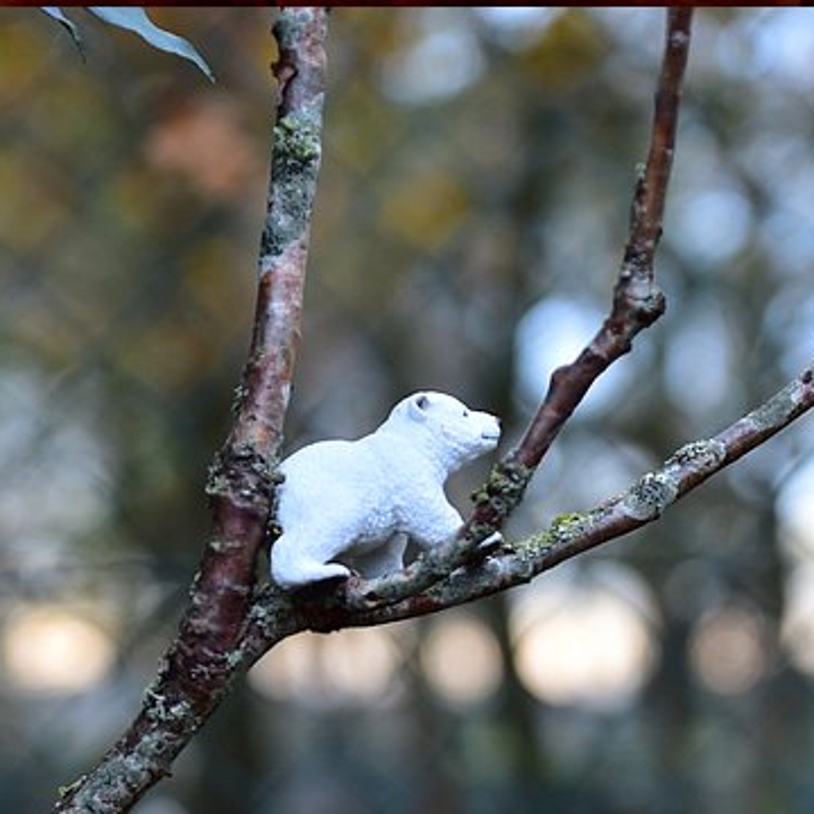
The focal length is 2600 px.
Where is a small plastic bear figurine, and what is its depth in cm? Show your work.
Location: (376, 491)
Edge pixels: (272, 568), (485, 412)
Size in pixels = sqrt((485 - 272)^2 + (568 - 412)^2) = 264 px
Physical size: about 4.7 cm
Distance from the camera = focal length * physical size / size in pixels = 2600 * 4.7 / 264 = 46.3 cm
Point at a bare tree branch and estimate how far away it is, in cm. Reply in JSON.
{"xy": [247, 505], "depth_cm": 45.7}
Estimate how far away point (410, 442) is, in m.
0.468
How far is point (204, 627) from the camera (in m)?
0.456
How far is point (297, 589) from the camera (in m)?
0.454
